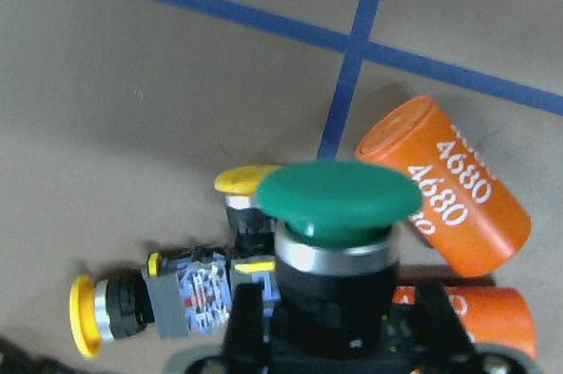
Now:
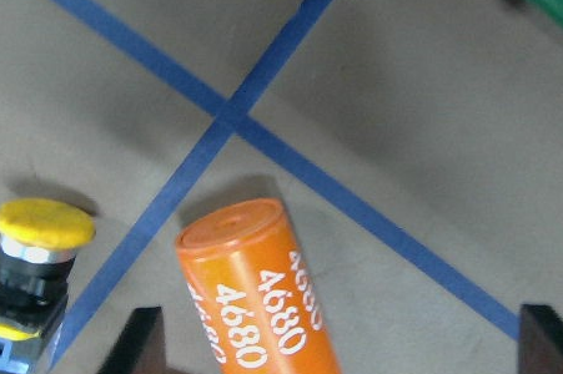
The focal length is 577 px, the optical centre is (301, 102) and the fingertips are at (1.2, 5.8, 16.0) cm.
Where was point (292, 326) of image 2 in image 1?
[476, 179]
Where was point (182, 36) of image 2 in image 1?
out of view
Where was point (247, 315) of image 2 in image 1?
[439, 182]
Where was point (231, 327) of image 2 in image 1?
[430, 197]
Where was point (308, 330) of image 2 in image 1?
[489, 181]
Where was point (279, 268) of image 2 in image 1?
[448, 138]
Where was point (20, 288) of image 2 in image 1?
[258, 232]
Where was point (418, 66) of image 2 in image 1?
out of view
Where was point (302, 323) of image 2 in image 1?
[483, 176]
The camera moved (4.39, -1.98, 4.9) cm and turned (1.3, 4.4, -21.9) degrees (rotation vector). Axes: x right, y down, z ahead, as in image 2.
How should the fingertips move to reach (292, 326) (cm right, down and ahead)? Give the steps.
Match in image 1: (476, 179)
Lens distortion: small
Corrected for the turn = (476, 179) rotated by (-1.3, -4.4, 21.9) degrees = (387, 241)
Shift in x = 387 - 292 = 95 px
Pixels from centre = 387 - 301 = 86 px
Depth = (focal length · move right - pixels from centre · move ahead) / shift = (577 · 4.39 - 86 · 4.9) / 95 = (2533.03 - 421.4) / 95 = 2111.63 / 95 = 22.2 cm
Right of the camera = (x - centre x) · depth / focal length = (292 - 301) · 22.2 / 577 = -0.3 cm
Down from the camera = (y - centre y) · depth / focal length = (326 - 102) · 22.2 / 577 = 8.6 cm
Offset = (right, down, depth) - fingertips = (-0.3, 8.6, 22.2) - (1.2, 5.8, 16.0) = (-1.5, 2.8, 6.2) cm
If I closed now, would that point be between the fingertips? no
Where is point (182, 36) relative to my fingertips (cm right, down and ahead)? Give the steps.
Match in image 1: out of view, so can't triangulate
Depth by eye ≈ 24.2 cm
Right of the camera = (x - centre x) · depth / focal length = (182 - 301) · 24.2 / 577 = -5.0 cm
Down from the camera = (y - centre y) · depth / focal length = (36 - 102) · 24.2 / 577 = -2.8 cm
Offset = (right, down, depth) - fingertips = (-5.0, -2.8, 24.2) - (1.2, 5.8, 16.0) = (-6.2, -8.6, 8.2) cm
If I closed now, would that point be between the fingertips? no
